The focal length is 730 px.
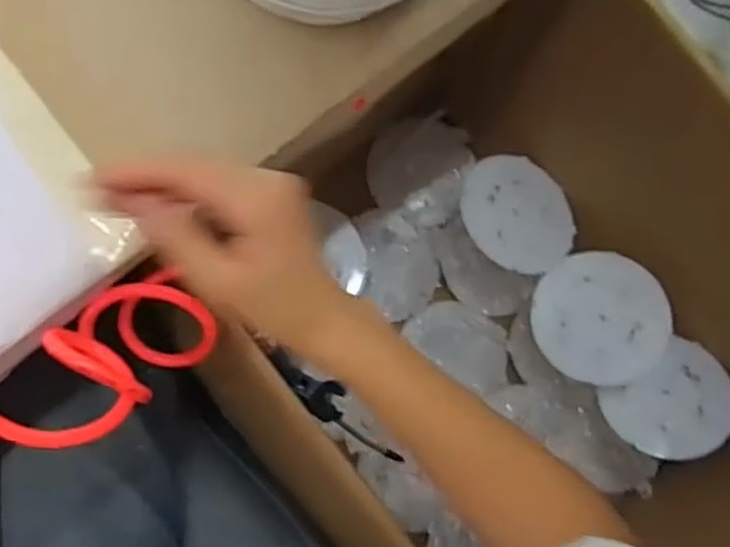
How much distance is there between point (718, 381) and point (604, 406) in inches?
4.47

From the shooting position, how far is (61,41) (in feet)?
1.362

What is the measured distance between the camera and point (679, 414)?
0.779 meters

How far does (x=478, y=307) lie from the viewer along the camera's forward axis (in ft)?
2.883

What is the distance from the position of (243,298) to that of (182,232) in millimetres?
42

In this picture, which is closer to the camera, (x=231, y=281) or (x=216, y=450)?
(x=231, y=281)

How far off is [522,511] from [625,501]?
511 mm

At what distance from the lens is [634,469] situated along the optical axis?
0.813m

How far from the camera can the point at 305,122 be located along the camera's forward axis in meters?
0.431

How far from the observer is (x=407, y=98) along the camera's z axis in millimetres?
841

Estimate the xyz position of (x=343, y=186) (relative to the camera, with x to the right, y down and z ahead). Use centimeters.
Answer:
(-2.9, -10.2, 87.3)

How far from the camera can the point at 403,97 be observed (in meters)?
0.842

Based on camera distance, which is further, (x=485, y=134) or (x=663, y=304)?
(x=485, y=134)

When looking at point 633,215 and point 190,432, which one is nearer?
point 190,432

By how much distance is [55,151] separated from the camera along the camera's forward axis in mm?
403

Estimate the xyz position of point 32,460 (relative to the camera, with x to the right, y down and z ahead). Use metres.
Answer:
(-0.250, 0.141, 0.526)

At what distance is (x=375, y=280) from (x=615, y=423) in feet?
0.977

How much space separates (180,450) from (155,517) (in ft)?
0.209

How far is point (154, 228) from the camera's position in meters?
0.344

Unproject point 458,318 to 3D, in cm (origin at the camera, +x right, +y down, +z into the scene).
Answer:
(10.3, 5.2, 85.2)

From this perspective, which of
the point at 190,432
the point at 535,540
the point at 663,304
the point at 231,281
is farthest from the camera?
the point at 663,304

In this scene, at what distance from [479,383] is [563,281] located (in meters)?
0.161

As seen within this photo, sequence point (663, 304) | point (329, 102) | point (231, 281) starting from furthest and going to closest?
point (663, 304)
point (329, 102)
point (231, 281)
